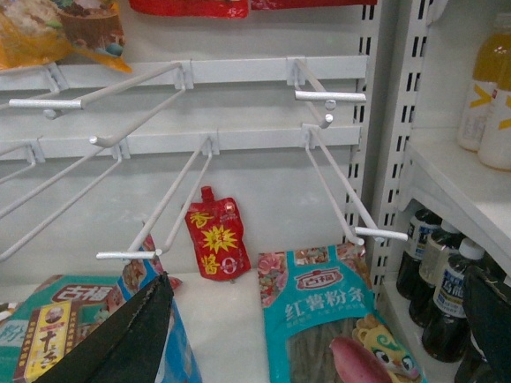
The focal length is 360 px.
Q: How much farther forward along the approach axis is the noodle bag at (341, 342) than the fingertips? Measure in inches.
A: 9.4 in.
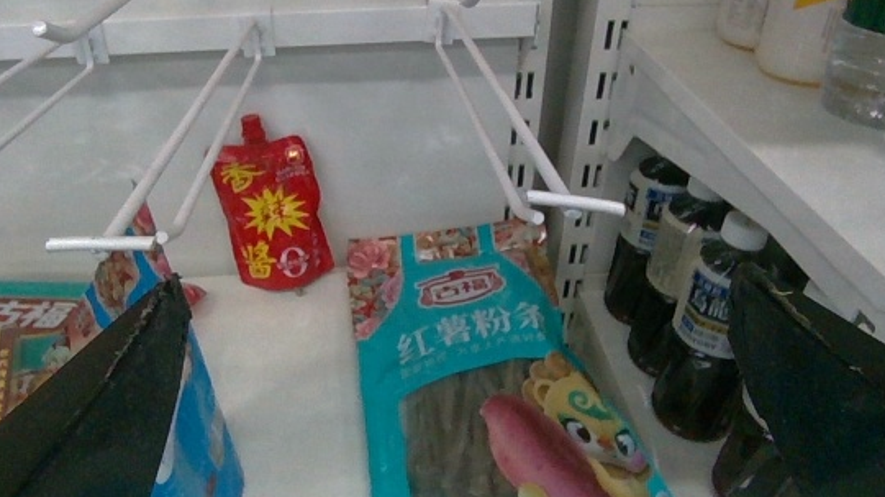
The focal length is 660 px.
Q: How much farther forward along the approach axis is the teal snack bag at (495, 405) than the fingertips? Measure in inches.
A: 9.4 in.
